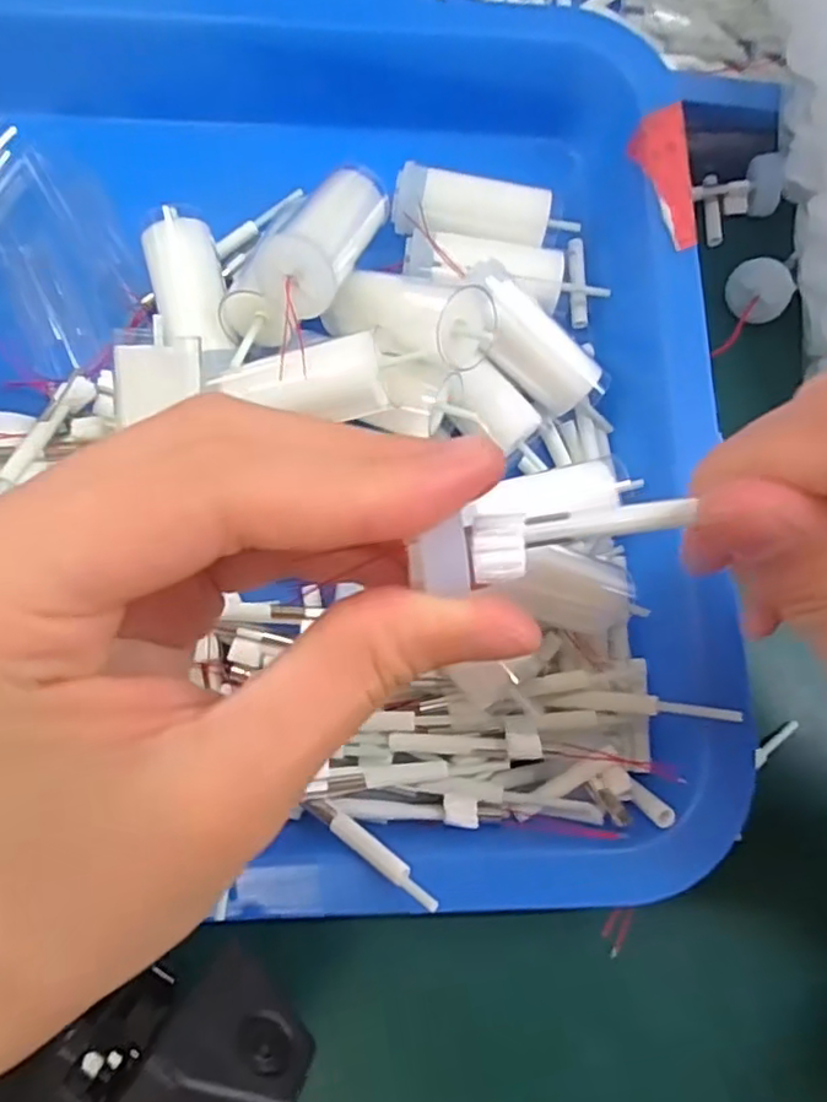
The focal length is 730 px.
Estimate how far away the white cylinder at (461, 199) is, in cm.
22.7
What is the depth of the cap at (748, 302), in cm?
25.4
